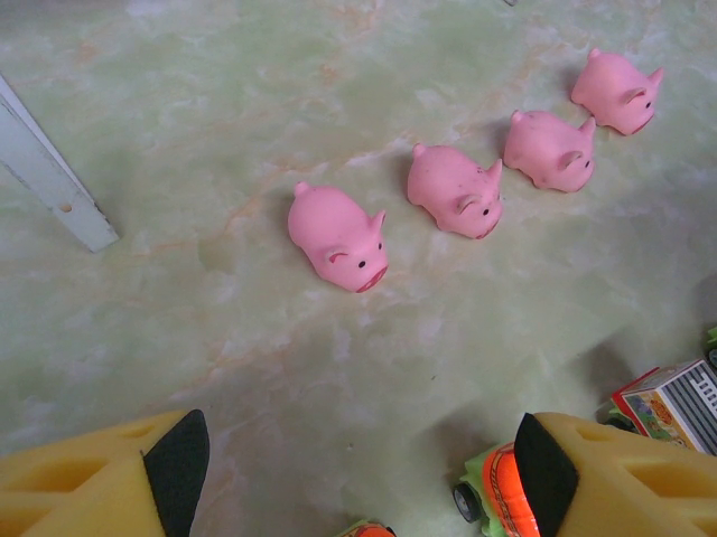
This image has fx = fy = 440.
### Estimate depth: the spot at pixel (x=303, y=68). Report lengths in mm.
About 236 mm

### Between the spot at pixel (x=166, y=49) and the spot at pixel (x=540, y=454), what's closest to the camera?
The spot at pixel (x=540, y=454)

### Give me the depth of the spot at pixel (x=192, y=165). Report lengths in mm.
About 203 mm

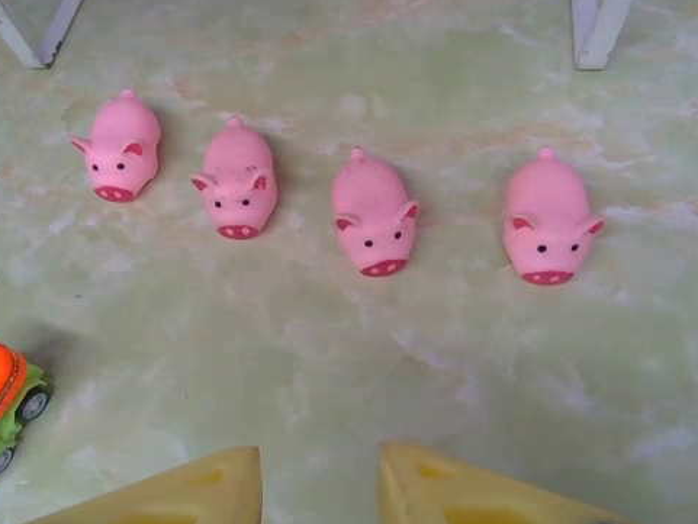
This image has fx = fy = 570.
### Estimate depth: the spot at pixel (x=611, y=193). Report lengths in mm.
About 238 mm

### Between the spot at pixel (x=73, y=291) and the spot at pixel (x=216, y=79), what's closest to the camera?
The spot at pixel (x=73, y=291)

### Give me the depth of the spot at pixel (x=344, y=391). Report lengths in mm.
About 209 mm

